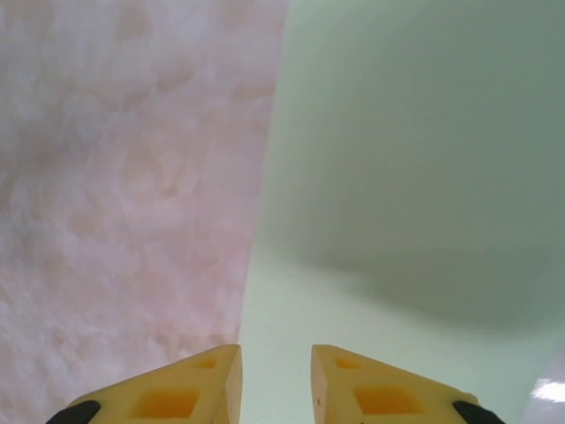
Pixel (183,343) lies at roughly 6.9 inches from the camera.
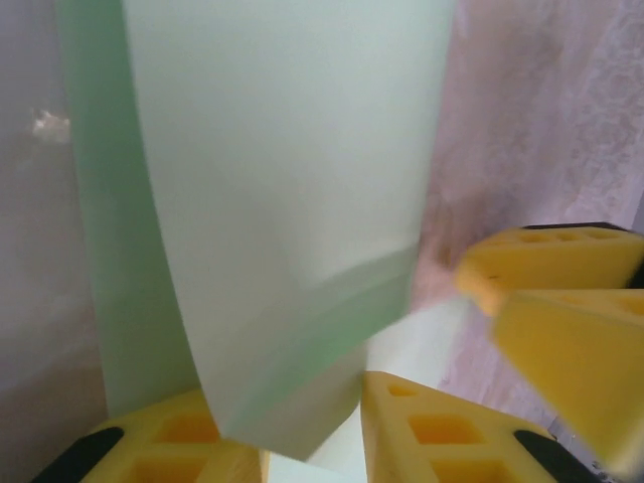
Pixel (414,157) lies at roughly 4.6 inches from the camera.
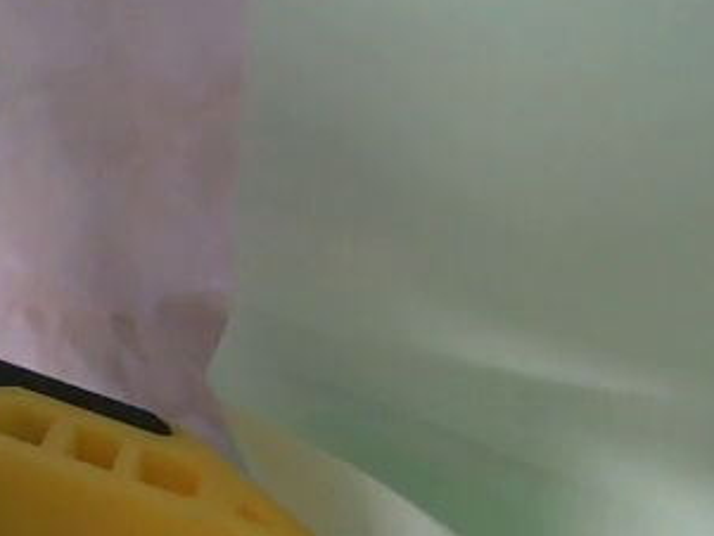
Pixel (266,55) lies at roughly 5.8 inches from the camera.
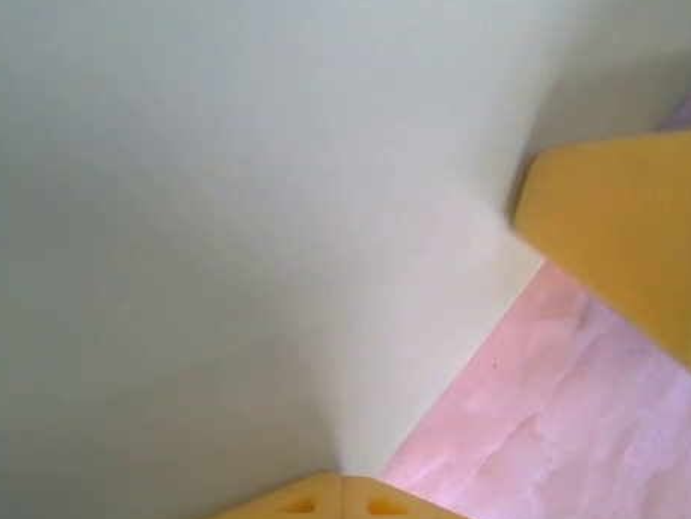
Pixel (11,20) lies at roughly 2.0 inches from the camera.
